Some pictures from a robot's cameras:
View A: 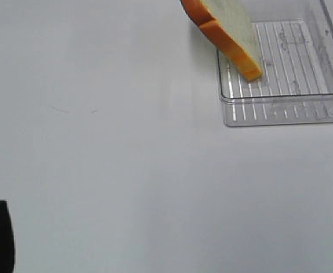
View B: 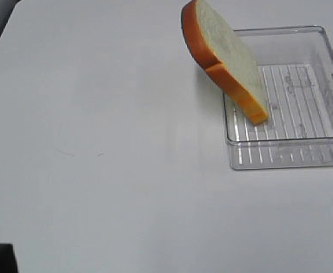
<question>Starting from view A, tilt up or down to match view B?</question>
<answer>up</answer>
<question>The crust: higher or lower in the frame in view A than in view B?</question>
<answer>higher</answer>
